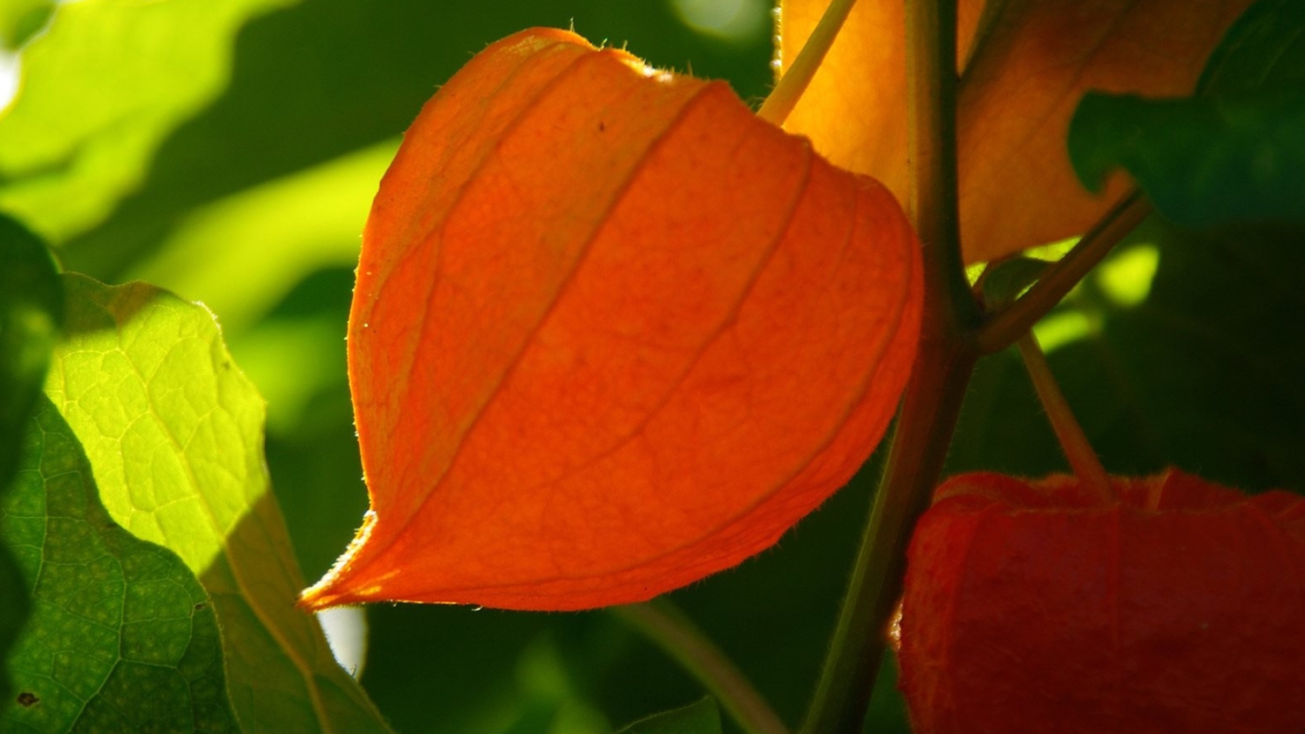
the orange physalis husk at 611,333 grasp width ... 4.2cm.
